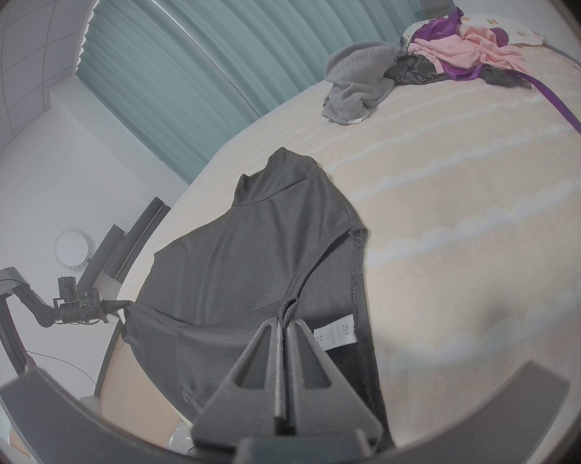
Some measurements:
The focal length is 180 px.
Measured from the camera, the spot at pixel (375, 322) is 108mm away.
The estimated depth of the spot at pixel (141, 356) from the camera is 211mm.
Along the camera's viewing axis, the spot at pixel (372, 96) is 281mm out.
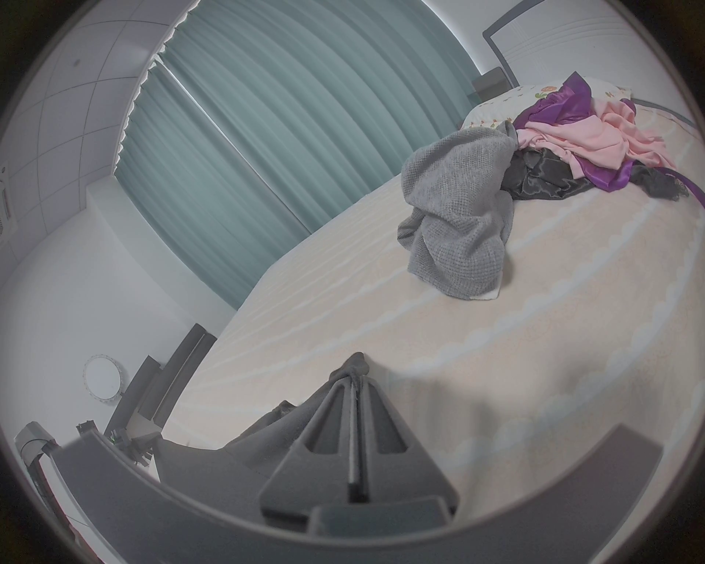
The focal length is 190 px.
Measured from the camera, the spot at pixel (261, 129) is 1073mm away.
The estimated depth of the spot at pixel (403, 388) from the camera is 148mm.
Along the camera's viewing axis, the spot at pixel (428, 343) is 165mm out.
